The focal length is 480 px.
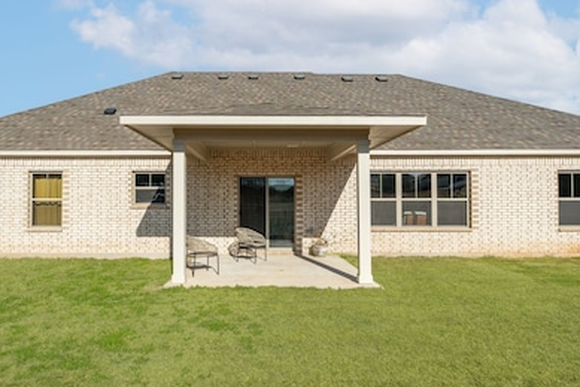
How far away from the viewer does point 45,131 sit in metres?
15.2

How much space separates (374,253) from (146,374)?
1002 cm

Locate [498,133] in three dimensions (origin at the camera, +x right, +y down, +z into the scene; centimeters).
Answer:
(658, -187, 1526)

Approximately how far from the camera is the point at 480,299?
325 inches

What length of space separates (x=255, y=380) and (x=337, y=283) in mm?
4909

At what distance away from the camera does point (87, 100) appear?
17.6 meters

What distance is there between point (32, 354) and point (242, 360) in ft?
8.65

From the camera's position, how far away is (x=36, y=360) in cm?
553

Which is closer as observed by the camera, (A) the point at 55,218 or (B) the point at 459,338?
(B) the point at 459,338

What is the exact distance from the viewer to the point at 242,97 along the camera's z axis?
17.4 meters

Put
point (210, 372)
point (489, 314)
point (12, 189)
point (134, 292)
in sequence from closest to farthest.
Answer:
point (210, 372) → point (489, 314) → point (134, 292) → point (12, 189)

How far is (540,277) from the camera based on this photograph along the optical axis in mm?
10661

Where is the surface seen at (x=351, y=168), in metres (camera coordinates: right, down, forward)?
(1.85, -0.72, 14.53)

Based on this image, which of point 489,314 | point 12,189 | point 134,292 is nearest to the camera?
point 489,314

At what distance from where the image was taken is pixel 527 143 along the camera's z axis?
14520 mm

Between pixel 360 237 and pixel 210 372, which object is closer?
pixel 210 372

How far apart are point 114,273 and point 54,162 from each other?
5237mm

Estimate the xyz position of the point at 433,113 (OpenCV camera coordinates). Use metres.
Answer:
(4.93, -2.72, 16.71)

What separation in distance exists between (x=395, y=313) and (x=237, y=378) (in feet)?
10.9

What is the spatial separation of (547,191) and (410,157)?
13.8ft

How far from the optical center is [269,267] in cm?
1172

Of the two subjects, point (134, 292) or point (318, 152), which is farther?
point (318, 152)

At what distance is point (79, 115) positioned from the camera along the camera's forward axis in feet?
53.9
